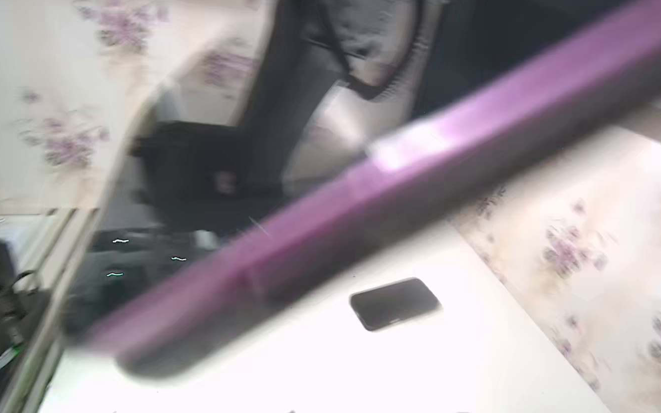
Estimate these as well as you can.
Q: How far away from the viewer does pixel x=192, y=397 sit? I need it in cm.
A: 39.4 cm
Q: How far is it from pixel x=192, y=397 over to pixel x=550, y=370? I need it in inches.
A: 20.0 in
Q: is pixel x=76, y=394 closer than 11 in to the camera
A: nope
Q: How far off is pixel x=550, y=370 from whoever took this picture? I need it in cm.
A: 46.9 cm
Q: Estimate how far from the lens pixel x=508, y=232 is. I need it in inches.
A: 26.5 in
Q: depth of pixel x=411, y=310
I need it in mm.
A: 538 mm
